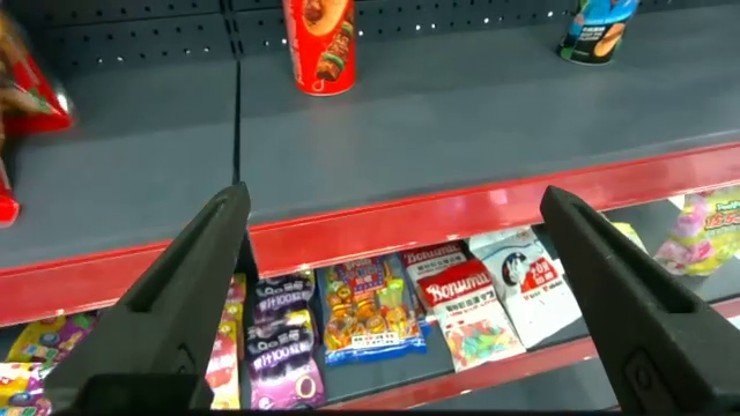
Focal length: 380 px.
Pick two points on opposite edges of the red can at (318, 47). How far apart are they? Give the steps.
Real span ~ 6.3 cm
Opposite edges: (289, 47), (354, 47)
Span in pixels = 354 - 289 = 65 px
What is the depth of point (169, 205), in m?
0.281
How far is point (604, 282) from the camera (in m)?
0.094
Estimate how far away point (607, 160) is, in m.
0.309
